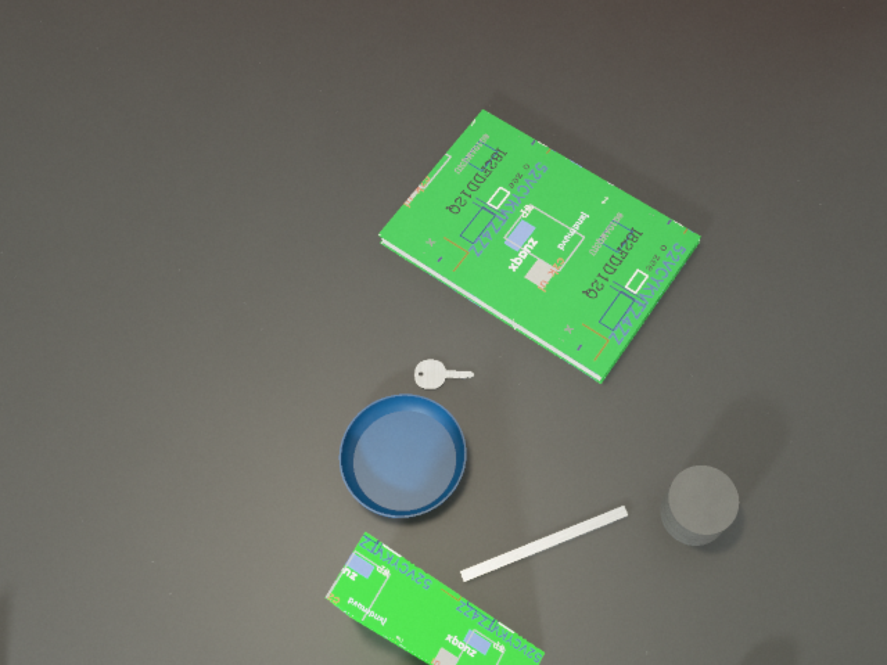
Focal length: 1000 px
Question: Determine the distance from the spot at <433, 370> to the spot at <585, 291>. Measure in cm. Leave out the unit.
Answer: 14.1

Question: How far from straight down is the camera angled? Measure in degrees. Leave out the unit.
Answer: 23

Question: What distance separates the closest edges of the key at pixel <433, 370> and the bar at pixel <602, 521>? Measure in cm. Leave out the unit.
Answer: 14.1

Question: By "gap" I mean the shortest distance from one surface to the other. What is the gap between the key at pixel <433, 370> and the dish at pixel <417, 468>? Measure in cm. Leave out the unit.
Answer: 1.6

